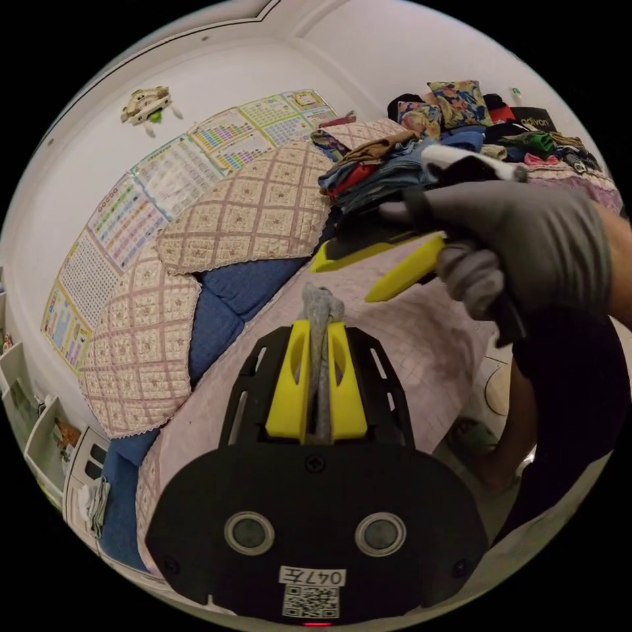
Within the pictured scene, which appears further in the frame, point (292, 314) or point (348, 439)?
point (292, 314)

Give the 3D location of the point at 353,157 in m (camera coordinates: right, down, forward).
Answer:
(0.118, -0.539, 0.461)

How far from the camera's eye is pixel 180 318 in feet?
2.16

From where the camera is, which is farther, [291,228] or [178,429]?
[291,228]

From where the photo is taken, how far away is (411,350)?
273mm

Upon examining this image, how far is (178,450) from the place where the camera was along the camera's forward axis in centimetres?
42.0

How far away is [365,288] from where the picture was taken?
0.44 meters

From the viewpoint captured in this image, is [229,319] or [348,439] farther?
[229,319]

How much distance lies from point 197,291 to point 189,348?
0.25 metres

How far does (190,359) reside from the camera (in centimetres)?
66.3

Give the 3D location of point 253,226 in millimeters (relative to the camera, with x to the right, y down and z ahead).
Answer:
(-293, -431, 741)

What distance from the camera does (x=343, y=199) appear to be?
2.167ft

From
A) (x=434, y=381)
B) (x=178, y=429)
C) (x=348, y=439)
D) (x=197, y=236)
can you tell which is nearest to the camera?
(x=348, y=439)

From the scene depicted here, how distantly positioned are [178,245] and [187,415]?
0.75 meters

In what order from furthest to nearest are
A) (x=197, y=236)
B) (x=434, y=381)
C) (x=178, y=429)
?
(x=197, y=236)
(x=178, y=429)
(x=434, y=381)

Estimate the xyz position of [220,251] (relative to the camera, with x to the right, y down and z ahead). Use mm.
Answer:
(-430, -310, 721)

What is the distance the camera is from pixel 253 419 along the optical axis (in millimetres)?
64

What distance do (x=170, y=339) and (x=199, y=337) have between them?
0.434 feet

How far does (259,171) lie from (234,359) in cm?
93.1

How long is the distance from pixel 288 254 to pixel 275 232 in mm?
121

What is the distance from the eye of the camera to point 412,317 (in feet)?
1.01

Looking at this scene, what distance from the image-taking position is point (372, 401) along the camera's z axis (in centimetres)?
7.1

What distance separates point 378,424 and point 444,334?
0.27 m
